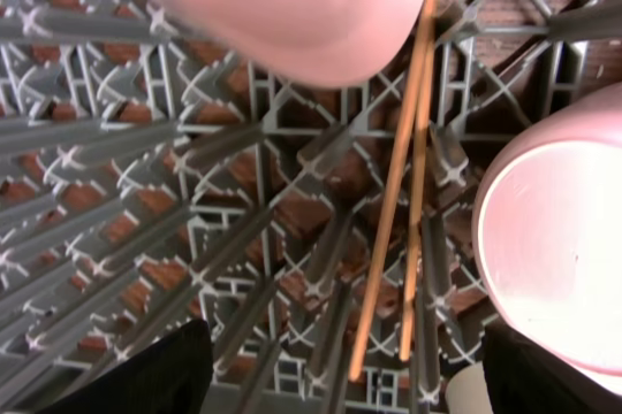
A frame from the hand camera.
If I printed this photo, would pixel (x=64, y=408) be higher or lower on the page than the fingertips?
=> lower
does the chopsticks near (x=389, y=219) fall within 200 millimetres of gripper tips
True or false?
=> true
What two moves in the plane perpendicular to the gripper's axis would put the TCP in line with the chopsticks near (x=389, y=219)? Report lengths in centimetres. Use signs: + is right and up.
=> [2.3, -2.4]
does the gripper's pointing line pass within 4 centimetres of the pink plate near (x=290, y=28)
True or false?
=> false
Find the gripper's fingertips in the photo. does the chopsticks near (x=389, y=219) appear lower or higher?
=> higher
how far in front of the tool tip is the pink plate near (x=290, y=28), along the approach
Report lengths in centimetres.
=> 3.0
